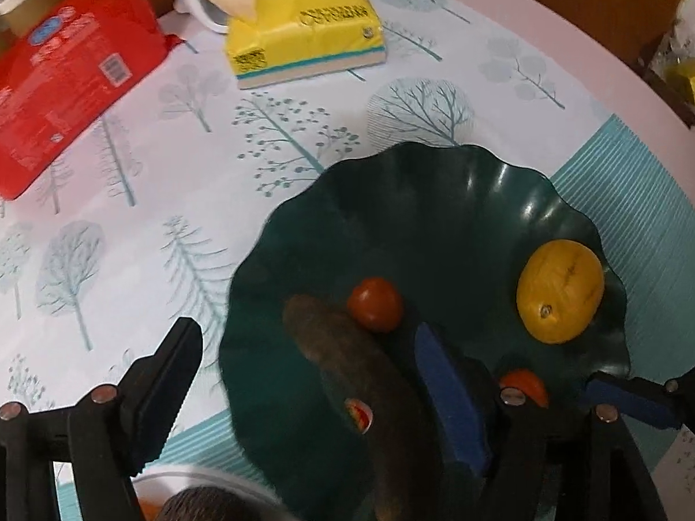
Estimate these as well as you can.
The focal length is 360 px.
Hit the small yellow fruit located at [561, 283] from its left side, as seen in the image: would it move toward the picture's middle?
no
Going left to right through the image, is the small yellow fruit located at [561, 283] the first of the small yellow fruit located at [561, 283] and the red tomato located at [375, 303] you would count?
no
